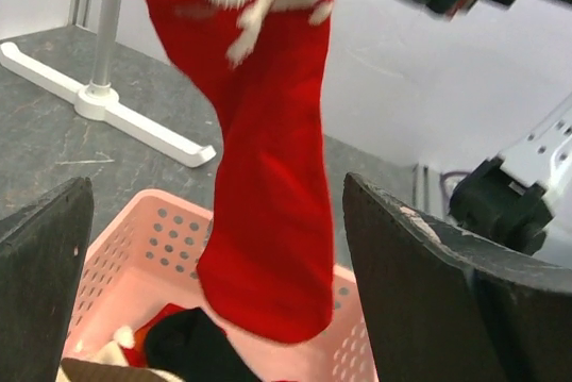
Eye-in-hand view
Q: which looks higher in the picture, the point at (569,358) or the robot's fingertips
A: In the picture, the robot's fingertips appear higher than the point at (569,358).
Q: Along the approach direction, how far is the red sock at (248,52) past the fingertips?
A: About 6.7 cm, forward only.
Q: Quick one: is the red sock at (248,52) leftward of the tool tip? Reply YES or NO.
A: NO
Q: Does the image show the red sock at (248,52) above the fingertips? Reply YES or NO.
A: YES.
